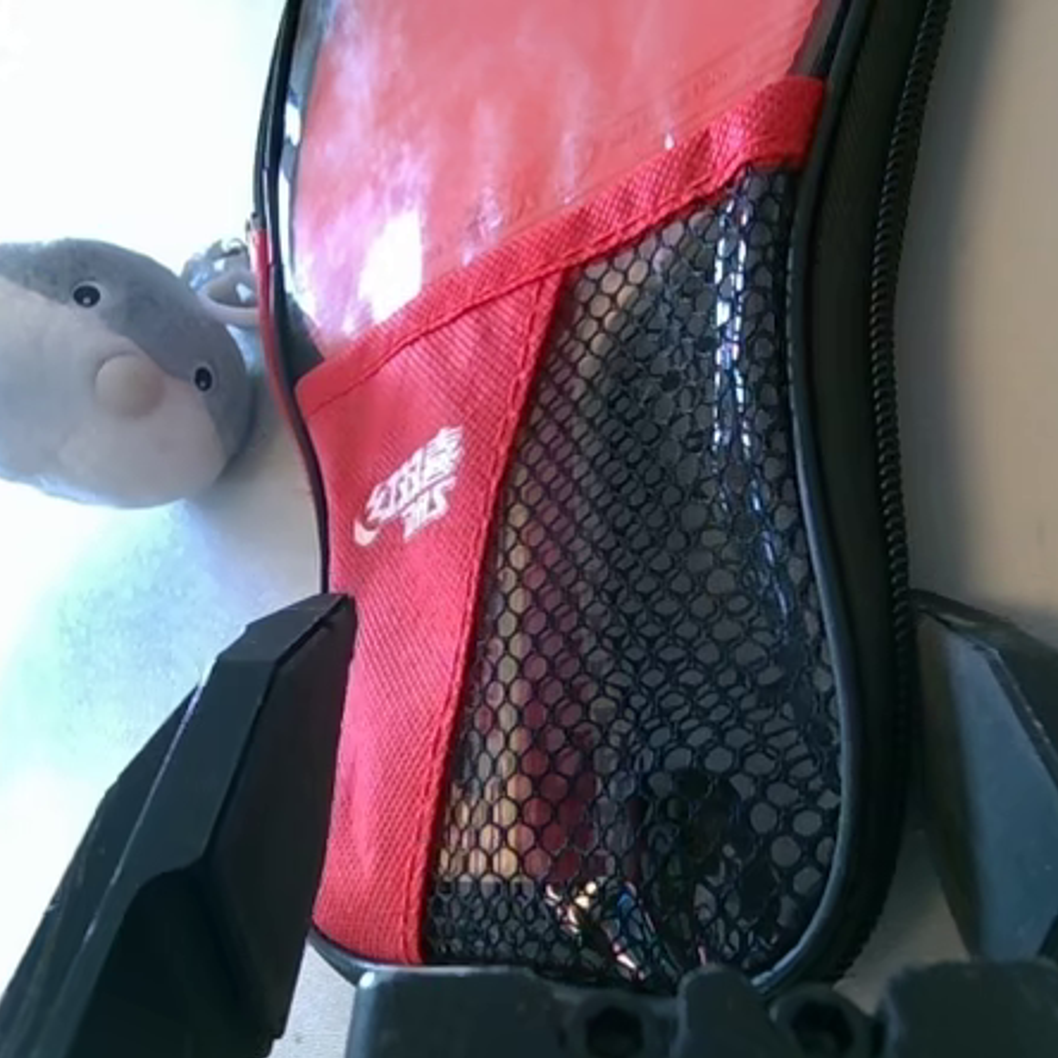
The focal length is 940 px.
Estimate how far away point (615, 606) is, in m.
0.141
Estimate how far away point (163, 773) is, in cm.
8.6
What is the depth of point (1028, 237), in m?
0.133
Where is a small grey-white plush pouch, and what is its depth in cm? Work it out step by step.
Position in the image: (91, 368)
Opposite edges: (56, 493), (133, 250)
Apparent size = sqrt((133 - 56)**2 + (493 - 250)**2) = 255 px
Actual size ~ 6.5 cm
Depth = focal length * actual size / apparent size = 940 * 6.5 / 255 = 24.0 cm
